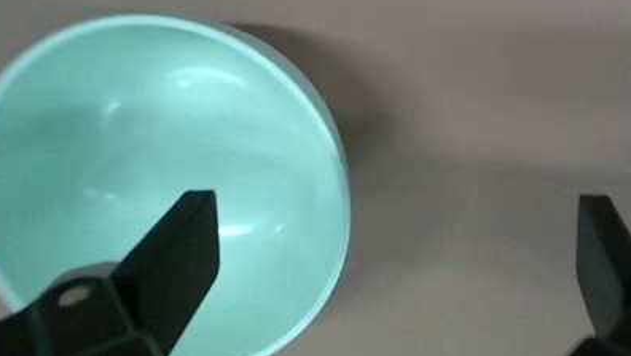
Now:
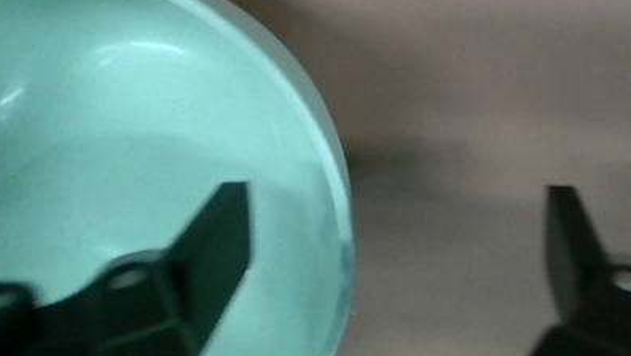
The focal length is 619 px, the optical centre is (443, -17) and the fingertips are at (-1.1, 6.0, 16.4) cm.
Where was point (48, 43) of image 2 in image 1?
[132, 72]
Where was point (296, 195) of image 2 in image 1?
[309, 178]
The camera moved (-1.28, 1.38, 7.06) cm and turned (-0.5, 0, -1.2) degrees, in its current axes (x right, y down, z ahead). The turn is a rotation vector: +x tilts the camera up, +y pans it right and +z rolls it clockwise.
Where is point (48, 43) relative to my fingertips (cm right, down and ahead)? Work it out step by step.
Match in image 1: (132, 72)
Lens distortion: small
Without the rotation = (132, 72) rotated by (0.5, 0, 1.2) degrees = (131, 60)
Parallax in x = 131 − 48 = 83 px
Pixels from centre = 131 − 443 = -312 px
Depth = (focal length × move right − pixels from centre × move ahead) / parallax = (619 × (-1.28) − (-312) × 7.06) / 83 = (-792.32 − (-2202.72)) / 83 = 1410.4 / 83 = 17.0 cm
Right of the camera ≈ -11.0 cm
Down from the camera ≈ 1.7 cm
From the fingertips = (right, down, depth) − fingertips = (-11.0, 1.7, 17.0) − (-1.1, 6.0, 16.4) = (-9.9, -4.3, 0.6) cm
Is that point where the fingertips would close? no
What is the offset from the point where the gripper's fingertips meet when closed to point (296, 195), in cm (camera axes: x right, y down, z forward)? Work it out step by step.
Match in image 1: (309, 178)
Lens distortion: small
Without the rotation = (309, 178) rotated by (0.5, 0, 1.2) degrees = (305, 169)
Parallax in y = 169 − 195 = -26 px
Pixels from centre = 169 − (-17) = 186 px
Depth = (focal length × move down − pixels from centre × move ahead) / parallax = (619 × 1.38 − 186 × 7.06) / (-26) = (854.22 − 1313.16) / (-26) = -458.94 / (-26) = 17.7 cm
Right of the camera = (x − centre x) × depth / focal length = (296 − 443) × 17.7 / 619 = -4.2 cm
Down from the camera = (y − centre y) × depth / focal length = (195 − (-17)) × 17.7 / 619 = 6.1 cm
From the fingertips = (right, down, depth) − fingertips = (-4.2, 6.1, 17.7) − (-1.1, 6.0, 16.4) = (-3.1, 0.1, 1.3) cm
Is that point where the fingertips would close? maybe
